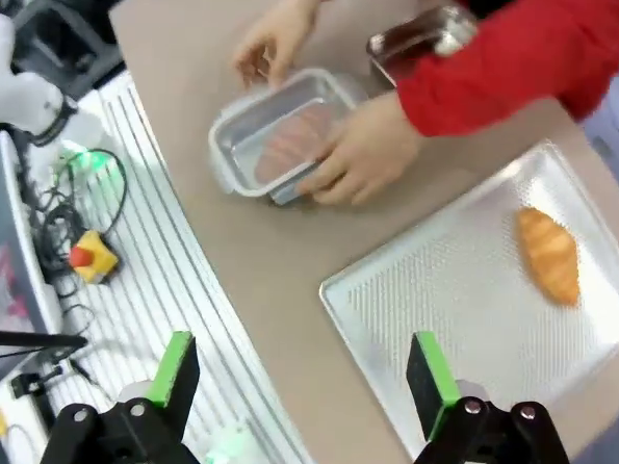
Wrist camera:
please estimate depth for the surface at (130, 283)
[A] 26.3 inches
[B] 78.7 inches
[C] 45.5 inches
A
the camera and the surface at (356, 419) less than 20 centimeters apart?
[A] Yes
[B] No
B
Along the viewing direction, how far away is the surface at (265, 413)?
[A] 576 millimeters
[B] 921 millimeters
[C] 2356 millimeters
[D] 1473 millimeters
A
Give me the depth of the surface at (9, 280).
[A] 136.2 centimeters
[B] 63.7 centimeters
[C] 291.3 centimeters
B
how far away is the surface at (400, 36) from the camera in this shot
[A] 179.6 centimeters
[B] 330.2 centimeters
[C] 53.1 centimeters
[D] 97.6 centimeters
C
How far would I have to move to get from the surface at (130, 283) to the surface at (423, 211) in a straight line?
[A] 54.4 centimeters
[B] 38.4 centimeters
A
